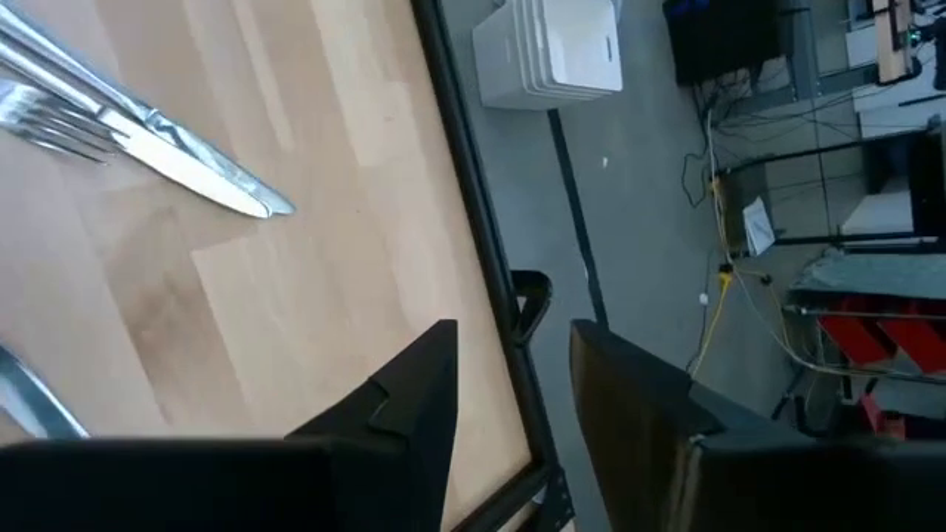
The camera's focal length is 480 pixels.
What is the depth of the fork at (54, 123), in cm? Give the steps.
Physical size ≈ 2.9 cm
Opposite edges: (44, 147), (64, 100)
Apparent size = sqrt((64 - 44)^2 + (147 - 100)^2) = 51 px
Depth = focal length * physical size / apparent size = 480 * 2.9 / 51 = 27.3 cm
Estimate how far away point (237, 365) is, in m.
0.331
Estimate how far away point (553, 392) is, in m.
1.774
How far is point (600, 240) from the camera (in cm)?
200.3
